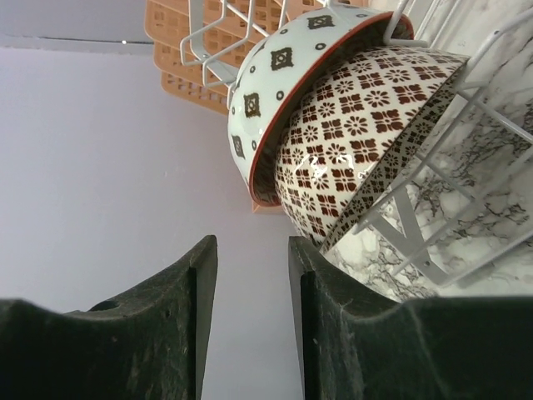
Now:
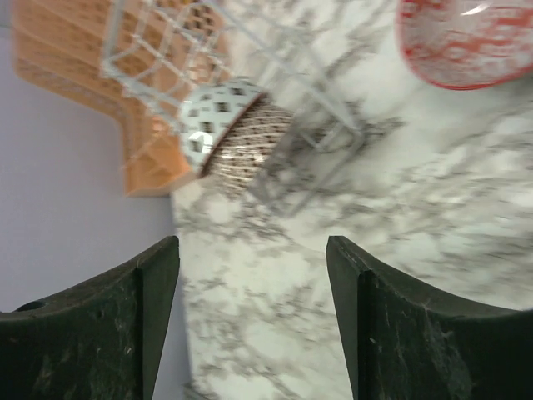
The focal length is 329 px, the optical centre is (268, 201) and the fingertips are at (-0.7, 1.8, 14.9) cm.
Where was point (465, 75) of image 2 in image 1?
out of view
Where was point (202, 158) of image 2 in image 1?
[248, 170]
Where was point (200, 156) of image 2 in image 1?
[245, 166]
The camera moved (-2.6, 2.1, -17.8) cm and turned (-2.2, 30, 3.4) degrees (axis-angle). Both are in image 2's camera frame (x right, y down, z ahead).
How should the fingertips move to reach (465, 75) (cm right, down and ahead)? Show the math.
Match in image 1: out of view, so can't triangulate
Depth by eye ≈ 23.4 cm
Right of the camera ≈ 14.2 cm
Down from the camera ≈ -9.1 cm
Offset = (right, down, depth) - fingertips = (14.2, -9.1, 23.4) - (-0.7, 1.8, 14.9) = (14.9, -10.9, 8.5) cm
If I closed now, would that point be between the fingertips? no
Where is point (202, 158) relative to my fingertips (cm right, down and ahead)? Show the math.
Match in image 1: (248, 170)
Lens distortion: small
Corrected for the turn = (248, 170) rotated by (2.2, -30, -3.4) degrees = (47, 157)
Parallax in x = 47 - 202 = -155 px
Pixels from centre = 47 - 268 = -221 px
Depth = (focal length * move right - pixels from centre * move ahead) / parallax = (329 * (-2.6) - (-221) * (-17.8)) / (-155) = (-855.4 - 3933.8) / (-155) = -4789.2 / (-155) = 30.9 cm
Right of the camera = (x - centre x) * depth / focal length = (202 - 268) * 30.9 / 329 = -6.2 cm
Down from the camera = (y - centre y) * depth / focal length = (158 - 201) * 30.9 / 329 = -4.0 cm
Offset = (right, down, depth) - fingertips = (-6.2, -4.0, 30.9) - (-0.7, 1.8, 14.9) = (-5.5, -5.8, 16.0) cm
If I closed now, would that point be between the fingertips? no
